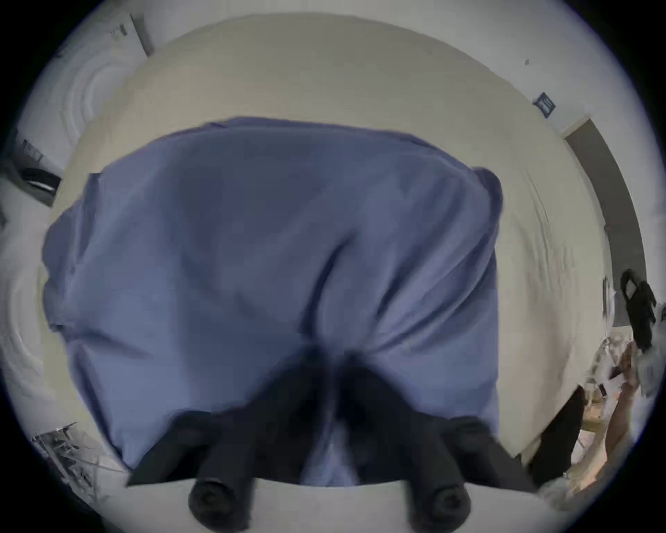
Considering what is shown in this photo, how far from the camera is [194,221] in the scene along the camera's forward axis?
132mm

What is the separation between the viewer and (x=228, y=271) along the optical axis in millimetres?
132

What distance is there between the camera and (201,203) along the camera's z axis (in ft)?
0.43

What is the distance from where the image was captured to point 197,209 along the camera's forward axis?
0.13 meters

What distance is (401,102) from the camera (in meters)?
0.16

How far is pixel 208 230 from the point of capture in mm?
132
